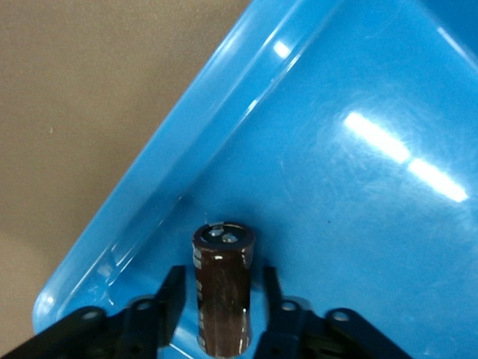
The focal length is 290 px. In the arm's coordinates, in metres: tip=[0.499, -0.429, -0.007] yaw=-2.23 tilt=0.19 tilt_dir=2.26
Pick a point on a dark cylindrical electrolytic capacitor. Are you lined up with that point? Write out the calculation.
Dark cylindrical electrolytic capacitor: pixel (222, 246)
Going straight down, the gripper lands at: (223, 292)
Error right in the image ≈ 0.006 m
Error up in the image ≈ 0.045 m
Image right, in the arm's axes = (cos(yaw), sin(yaw)) = (cos(-2.23), sin(-2.23)) = (-0.612, -0.790)
Image up, in the arm's axes = (-sin(yaw), cos(yaw)) = (0.790, -0.612)
Move = error right * image right + error up * image up = 0.006 * (-0.612, -0.790) + 0.045 * (0.790, -0.612) = (0.032, -0.032) m
Target = tip + move = (0.499, -0.429) + (0.032, -0.032) = (0.531, -0.461) m
Distance to move = sqrt(0.032^2 + (-0.032)^2) = 0.045 m
Lined up (within 0.02 m)? 0.045 >= 0.02, so no
